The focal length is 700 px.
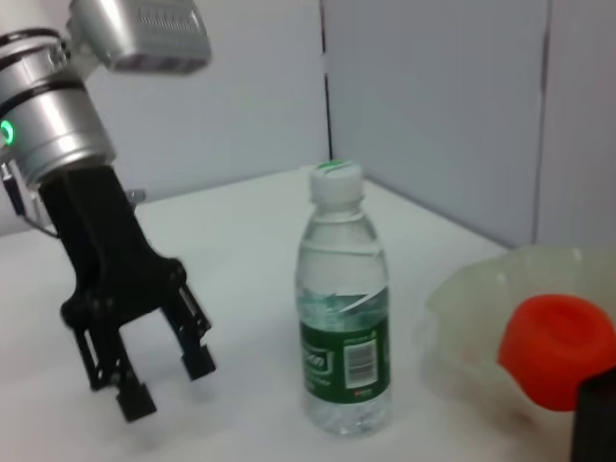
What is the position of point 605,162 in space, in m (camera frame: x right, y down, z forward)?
(0.244, -0.057, 0.579)

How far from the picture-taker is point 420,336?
57.4 cm

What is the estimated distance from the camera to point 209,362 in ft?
1.573

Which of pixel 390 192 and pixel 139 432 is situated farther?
pixel 390 192

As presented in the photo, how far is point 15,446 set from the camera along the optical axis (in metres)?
0.485

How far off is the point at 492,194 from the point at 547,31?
17.9cm

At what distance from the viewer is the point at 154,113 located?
0.886 m

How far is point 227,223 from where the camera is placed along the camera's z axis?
32.62 inches

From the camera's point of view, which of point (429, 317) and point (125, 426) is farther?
point (429, 317)

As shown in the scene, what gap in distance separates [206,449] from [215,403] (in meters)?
0.050

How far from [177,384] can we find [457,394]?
0.209 metres

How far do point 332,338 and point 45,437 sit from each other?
218 mm

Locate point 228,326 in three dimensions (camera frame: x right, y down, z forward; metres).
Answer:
(-0.069, 0.083, 0.610)

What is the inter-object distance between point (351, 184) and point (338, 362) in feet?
0.375

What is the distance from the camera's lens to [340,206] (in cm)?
41.4

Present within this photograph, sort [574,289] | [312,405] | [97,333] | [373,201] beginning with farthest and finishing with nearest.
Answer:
[373,201] > [574,289] > [312,405] > [97,333]

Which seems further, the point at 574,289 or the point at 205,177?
the point at 205,177

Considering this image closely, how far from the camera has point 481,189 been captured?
2.400 feet

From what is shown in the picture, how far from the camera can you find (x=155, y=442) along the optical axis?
1.566 feet

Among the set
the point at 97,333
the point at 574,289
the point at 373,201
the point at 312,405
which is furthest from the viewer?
the point at 373,201

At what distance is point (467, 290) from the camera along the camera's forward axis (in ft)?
1.764

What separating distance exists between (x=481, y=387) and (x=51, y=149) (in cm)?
33.1

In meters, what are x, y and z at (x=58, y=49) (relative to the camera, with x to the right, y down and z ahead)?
(-0.148, -0.108, 0.417)
